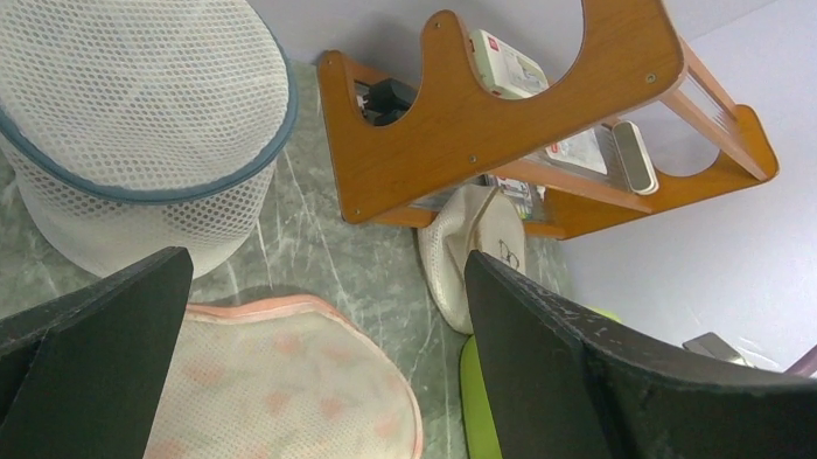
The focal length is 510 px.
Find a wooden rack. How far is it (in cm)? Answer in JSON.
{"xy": [466, 134], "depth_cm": 40.5}
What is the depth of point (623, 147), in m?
0.705
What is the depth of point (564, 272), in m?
0.819
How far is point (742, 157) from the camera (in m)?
0.518
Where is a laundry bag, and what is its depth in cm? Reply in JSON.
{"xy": [130, 68], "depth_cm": 27.0}
